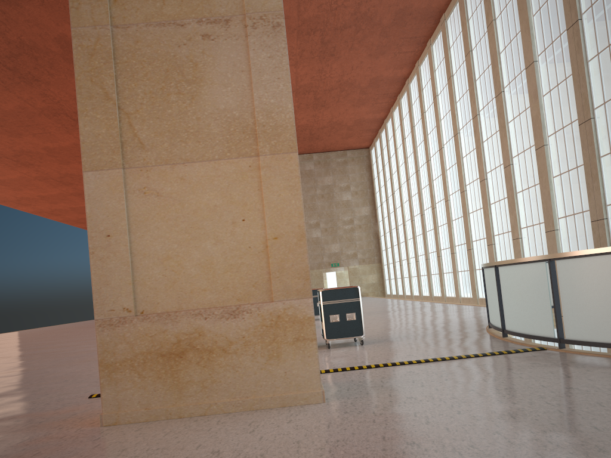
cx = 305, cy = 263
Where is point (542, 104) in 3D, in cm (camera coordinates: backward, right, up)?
(-2162, 969, 654)

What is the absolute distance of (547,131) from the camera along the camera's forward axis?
843 inches

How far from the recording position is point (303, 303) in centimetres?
737

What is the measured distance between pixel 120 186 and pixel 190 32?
243 cm

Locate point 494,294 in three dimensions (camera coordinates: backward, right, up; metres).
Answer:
(-12.71, 4.54, -0.75)

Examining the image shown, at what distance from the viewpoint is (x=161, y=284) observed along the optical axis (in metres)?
7.35

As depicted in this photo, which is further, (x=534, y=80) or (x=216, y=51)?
(x=534, y=80)

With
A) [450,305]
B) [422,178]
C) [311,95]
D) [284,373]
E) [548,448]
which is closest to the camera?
[548,448]

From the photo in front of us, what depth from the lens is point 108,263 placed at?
7.32 m

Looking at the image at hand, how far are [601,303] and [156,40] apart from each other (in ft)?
26.5

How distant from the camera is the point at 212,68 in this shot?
7526mm

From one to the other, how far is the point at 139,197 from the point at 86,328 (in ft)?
144

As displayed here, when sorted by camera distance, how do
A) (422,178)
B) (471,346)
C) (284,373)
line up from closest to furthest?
(284,373) → (471,346) → (422,178)

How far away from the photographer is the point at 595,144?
714 inches

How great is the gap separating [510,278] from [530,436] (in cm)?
692

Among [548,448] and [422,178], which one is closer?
[548,448]

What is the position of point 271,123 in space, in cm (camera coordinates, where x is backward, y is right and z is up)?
(-748, -49, 198)

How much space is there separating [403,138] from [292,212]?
4008cm

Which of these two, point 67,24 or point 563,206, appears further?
point 67,24

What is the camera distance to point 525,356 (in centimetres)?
941

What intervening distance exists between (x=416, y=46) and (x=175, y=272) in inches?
1332

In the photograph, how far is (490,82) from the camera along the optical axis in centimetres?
2647

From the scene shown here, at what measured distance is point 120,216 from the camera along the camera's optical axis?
24.1 feet
